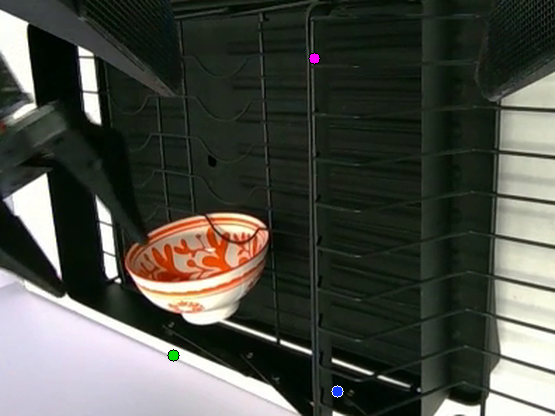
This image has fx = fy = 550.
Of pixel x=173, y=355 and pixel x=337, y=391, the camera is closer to pixel x=337, y=391.
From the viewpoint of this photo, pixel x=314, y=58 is 0.262 m away.
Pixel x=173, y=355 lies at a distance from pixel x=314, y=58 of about 0.510 m.
